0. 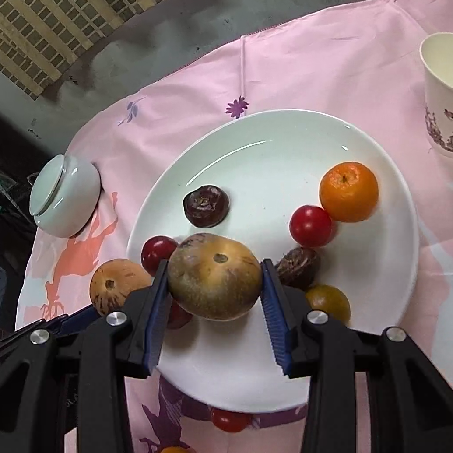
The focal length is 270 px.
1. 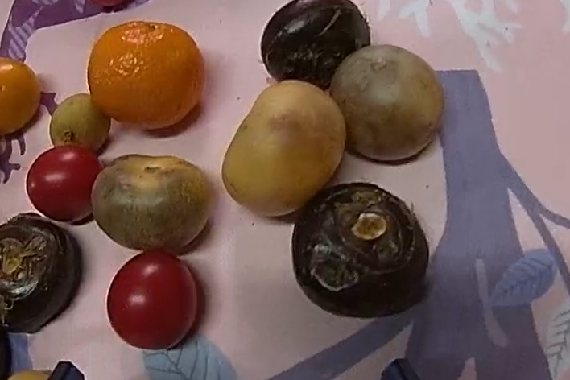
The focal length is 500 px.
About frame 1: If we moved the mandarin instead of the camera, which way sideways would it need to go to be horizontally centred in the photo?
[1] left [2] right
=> [2]
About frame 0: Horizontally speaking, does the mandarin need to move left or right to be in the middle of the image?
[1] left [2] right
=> [1]
